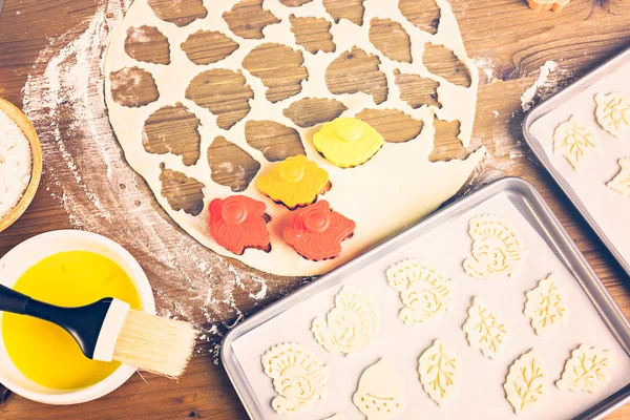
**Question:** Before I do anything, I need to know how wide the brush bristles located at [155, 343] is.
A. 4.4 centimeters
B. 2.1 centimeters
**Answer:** A. 4.4 centimeters

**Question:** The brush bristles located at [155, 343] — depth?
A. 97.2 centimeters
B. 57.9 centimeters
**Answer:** B. 57.9 centimeters

